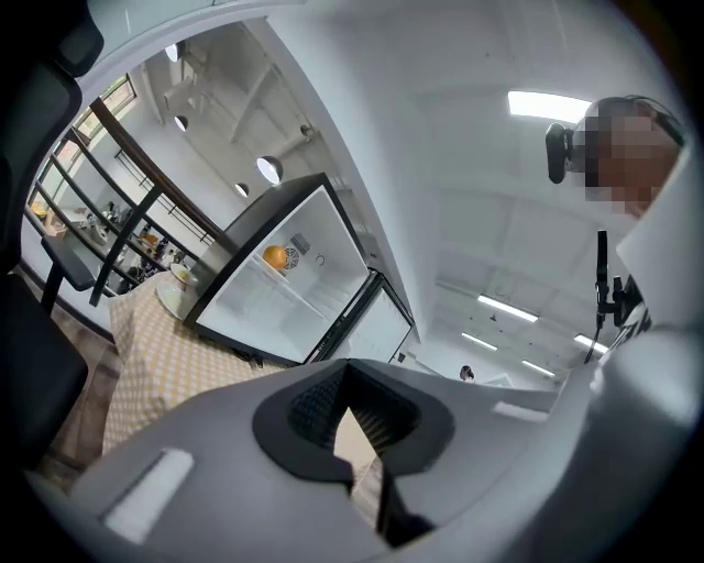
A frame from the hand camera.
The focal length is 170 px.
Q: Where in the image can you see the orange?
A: (276,256)
